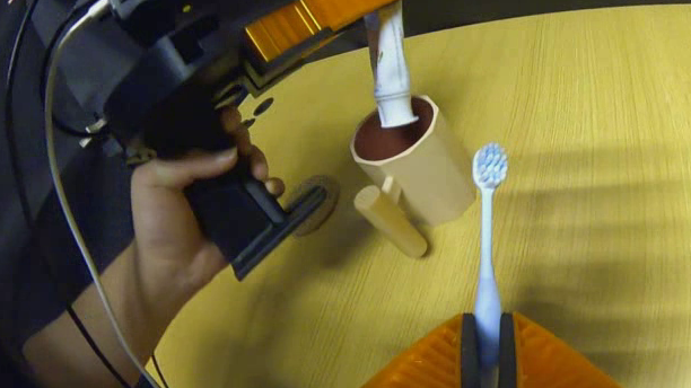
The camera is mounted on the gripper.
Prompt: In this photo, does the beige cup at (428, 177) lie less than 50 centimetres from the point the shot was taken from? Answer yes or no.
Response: yes

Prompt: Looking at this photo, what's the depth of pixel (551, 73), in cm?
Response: about 33.0 centimetres

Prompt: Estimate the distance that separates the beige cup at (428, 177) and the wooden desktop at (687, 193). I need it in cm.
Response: about 20.0 centimetres

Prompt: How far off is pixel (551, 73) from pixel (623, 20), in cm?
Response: about 15.6 centimetres

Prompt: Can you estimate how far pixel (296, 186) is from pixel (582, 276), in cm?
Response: about 36.4 centimetres

